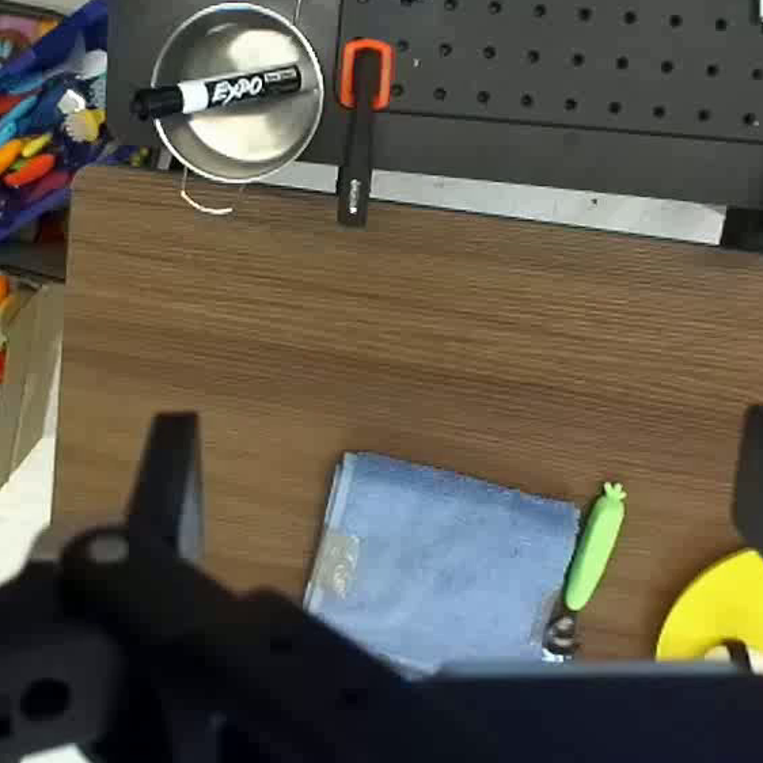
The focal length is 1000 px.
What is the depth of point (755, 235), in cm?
66.6
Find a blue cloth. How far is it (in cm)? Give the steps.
Position in the image: (444, 555)
Opposite edges: (322, 544), (553, 601)
Apparent span = sqrt((553 - 322)^2 + (601 - 544)^2) = 238 px
Real span: about 16.6 cm
Distance = focal length * real span / apparent span = 1000 * 16.6 / 238 = 69.7 cm
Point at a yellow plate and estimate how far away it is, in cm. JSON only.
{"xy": [740, 606], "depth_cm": 71.1}
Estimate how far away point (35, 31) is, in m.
1.245
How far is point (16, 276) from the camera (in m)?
1.229
